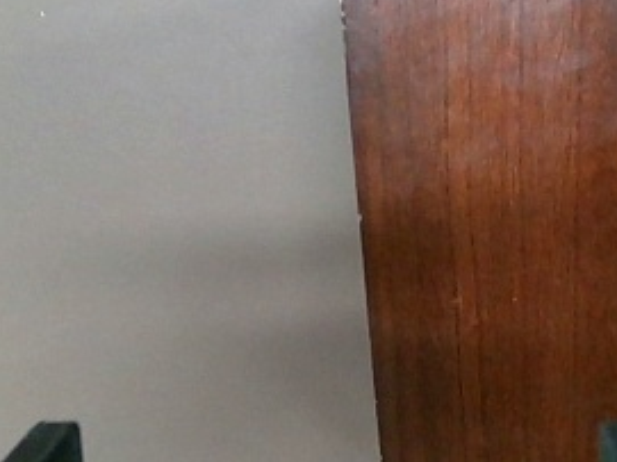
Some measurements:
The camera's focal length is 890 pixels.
Q: Tell me how far into the scene the spot at pixel x=597, y=271 sits, measured from the camera.
A: Around 35.9 cm.
Q: If you stretched a string from the spot at pixel x=303, y=390 straight to the spot at pixel x=588, y=444, how long would it be?
A: The distance is about 26.0 cm.
Q: the spot at pixel x=251, y=397 or the spot at pixel x=588, y=444 nearer to camera
A: The spot at pixel x=588, y=444, by the look of it.
